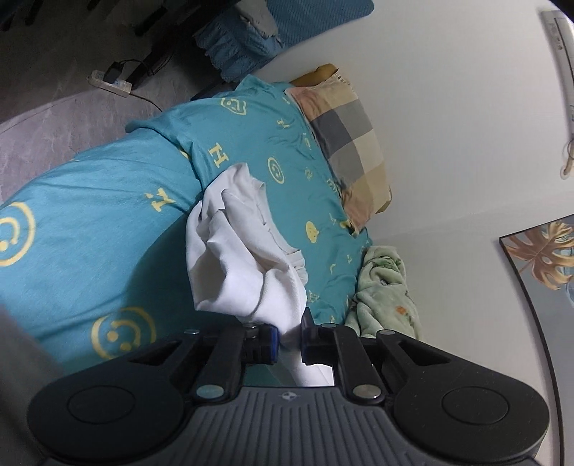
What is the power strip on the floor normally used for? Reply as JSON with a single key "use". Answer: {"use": "plugging in and powering electrical devices"}
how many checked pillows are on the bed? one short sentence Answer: There is one checked pillow on the bed.
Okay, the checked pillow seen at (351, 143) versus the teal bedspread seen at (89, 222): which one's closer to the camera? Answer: Of the checked pillow seen at (351, 143) and the teal bedspread seen at (89, 222), the one in front from the camera's view is the teal bedspread.
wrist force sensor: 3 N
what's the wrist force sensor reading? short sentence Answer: The wrist force sensor reads 3 N.
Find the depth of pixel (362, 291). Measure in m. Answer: Looking through the camera, pixel (362, 291) is about 0.952 m away.
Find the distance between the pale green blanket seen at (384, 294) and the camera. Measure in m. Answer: The camera depth at the pale green blanket seen at (384, 294) is 0.888 m.
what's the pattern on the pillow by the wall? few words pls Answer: checked, in brown, tan and dark tones
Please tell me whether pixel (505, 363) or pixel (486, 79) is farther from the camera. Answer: Seen from the camera, of pixel (505, 363) and pixel (486, 79) the further one is pixel (486, 79).
